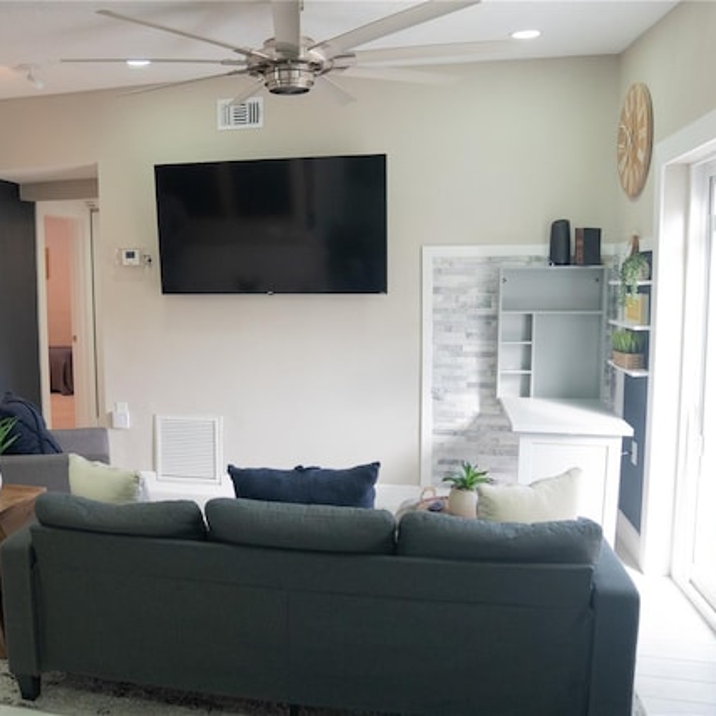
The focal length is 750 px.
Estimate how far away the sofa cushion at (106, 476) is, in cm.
291.8
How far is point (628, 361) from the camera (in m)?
4.016
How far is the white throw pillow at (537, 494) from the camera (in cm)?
259.0
